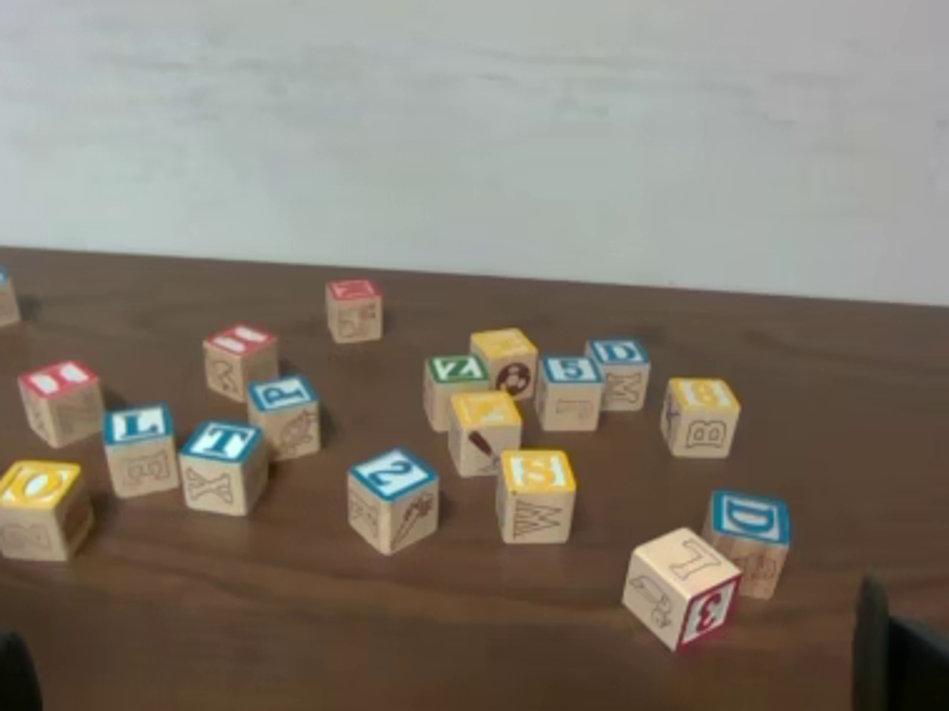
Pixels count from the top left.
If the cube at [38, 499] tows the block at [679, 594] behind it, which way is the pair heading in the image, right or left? left
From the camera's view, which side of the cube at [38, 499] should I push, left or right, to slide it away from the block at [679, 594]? right
